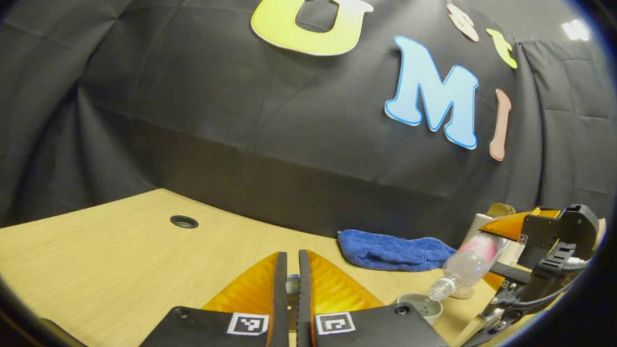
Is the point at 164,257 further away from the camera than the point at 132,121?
No
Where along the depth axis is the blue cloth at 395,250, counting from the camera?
490 mm
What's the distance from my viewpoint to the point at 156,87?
446 mm
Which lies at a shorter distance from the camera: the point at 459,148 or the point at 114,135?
The point at 114,135
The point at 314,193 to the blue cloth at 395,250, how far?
265 mm
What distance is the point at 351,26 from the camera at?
522 mm
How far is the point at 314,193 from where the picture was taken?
564 mm
